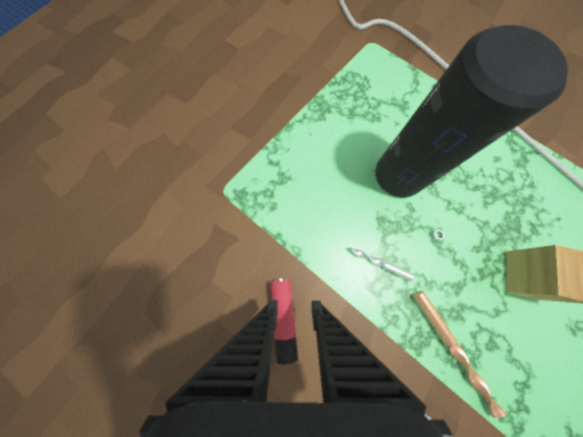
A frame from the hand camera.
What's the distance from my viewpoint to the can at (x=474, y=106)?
4.7 inches

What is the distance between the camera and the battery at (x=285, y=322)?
7.4 inches

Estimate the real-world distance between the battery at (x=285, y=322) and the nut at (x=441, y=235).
6.8 inches

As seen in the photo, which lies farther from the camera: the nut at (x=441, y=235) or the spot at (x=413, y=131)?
the nut at (x=441, y=235)

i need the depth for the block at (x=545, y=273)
7.3 inches

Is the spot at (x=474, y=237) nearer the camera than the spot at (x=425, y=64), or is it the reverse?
the spot at (x=474, y=237)

